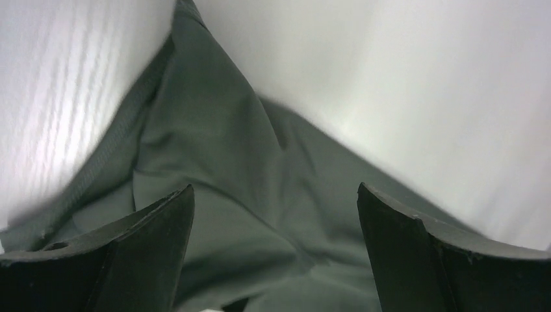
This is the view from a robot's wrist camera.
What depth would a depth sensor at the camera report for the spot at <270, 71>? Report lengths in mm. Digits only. 210
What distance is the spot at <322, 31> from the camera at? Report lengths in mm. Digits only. 213
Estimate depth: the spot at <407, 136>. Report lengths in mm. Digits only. 290
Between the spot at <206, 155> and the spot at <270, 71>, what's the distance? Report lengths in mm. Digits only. 77
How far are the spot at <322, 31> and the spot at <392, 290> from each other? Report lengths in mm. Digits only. 182
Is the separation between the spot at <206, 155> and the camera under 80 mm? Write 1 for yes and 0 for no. 0
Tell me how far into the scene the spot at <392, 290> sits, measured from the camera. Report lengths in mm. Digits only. 105
